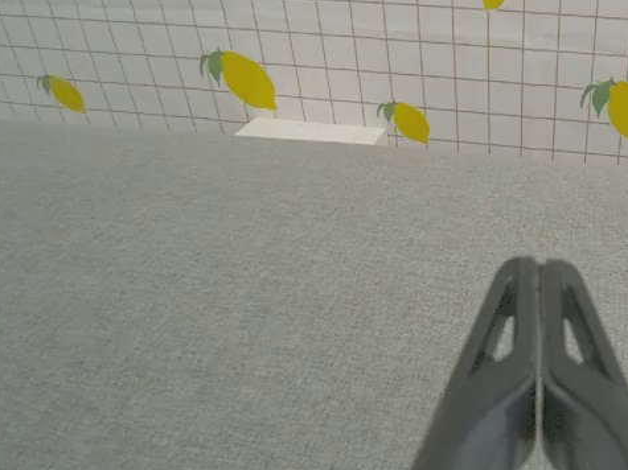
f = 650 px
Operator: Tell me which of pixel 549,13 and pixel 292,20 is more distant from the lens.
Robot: pixel 292,20
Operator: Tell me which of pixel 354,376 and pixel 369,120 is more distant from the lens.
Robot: pixel 369,120
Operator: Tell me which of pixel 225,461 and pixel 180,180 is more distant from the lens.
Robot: pixel 180,180
